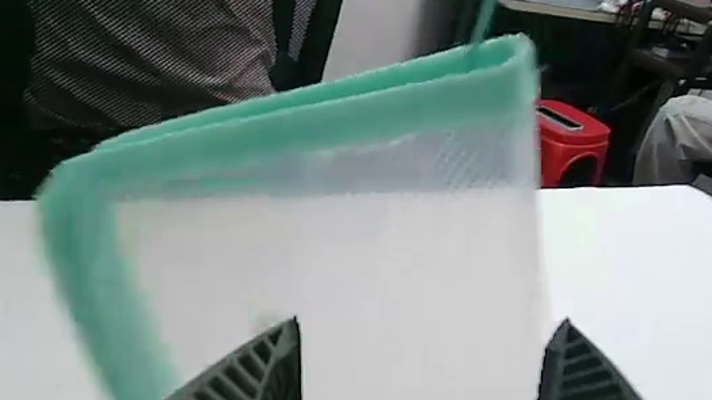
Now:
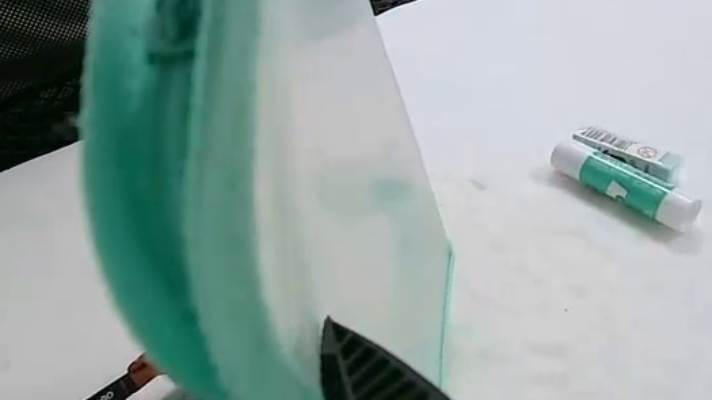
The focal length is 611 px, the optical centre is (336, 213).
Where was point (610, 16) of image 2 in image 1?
[659, 275]
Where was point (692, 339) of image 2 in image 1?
out of view
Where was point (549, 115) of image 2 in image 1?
hidden
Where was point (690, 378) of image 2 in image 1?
out of view
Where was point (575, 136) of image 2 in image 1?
hidden
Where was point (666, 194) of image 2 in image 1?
out of view
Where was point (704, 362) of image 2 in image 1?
out of view
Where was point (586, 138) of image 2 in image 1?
hidden
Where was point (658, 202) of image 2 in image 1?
out of view
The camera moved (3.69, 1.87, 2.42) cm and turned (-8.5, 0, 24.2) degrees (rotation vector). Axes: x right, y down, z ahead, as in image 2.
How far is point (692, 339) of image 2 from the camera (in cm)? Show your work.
Match in image 1: out of view, so can't triangulate
Depth ≈ 26.4 cm
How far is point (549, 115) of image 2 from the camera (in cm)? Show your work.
Match in image 1: hidden, so can't triangulate
Depth ≈ 41.3 cm
